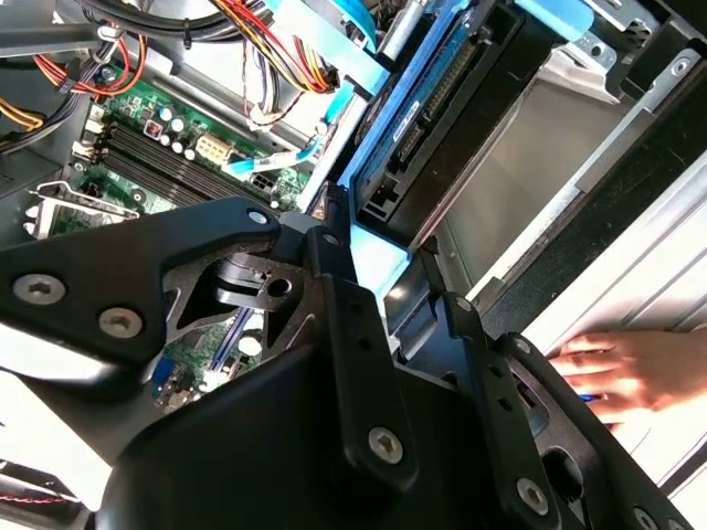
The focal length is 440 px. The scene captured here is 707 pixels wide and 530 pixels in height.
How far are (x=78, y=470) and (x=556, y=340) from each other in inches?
16.23

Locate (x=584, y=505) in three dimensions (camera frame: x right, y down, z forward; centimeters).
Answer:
(4.7, 4.9, 8.8)

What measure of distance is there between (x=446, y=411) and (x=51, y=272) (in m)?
0.073

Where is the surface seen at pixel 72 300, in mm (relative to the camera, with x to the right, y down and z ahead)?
(-42, 6, 65)

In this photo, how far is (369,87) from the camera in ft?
0.416

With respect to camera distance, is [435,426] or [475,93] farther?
[475,93]

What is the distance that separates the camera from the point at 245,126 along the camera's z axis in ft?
1.014

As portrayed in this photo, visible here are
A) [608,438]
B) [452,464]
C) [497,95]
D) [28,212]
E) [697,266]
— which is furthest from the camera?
[697,266]

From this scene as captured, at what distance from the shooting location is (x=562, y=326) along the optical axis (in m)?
0.394

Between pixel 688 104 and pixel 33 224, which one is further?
pixel 33 224

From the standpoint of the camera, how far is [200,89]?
0.299m

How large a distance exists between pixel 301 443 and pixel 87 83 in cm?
28.1

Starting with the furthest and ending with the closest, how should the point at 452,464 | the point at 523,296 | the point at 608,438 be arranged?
the point at 523,296
the point at 608,438
the point at 452,464

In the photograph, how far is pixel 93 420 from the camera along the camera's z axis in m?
0.061

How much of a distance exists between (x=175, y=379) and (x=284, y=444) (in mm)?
391

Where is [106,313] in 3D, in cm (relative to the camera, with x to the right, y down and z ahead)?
(-3.7, 0.8, 6.6)

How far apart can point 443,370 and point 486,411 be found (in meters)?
0.024

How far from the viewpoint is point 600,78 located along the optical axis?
0.493 ft

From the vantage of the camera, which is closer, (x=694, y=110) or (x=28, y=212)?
(x=694, y=110)

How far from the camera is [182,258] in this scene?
8.4 cm

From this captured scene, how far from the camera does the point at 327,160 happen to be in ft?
0.572

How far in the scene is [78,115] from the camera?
1.005 ft

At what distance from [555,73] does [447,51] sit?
0.303 feet
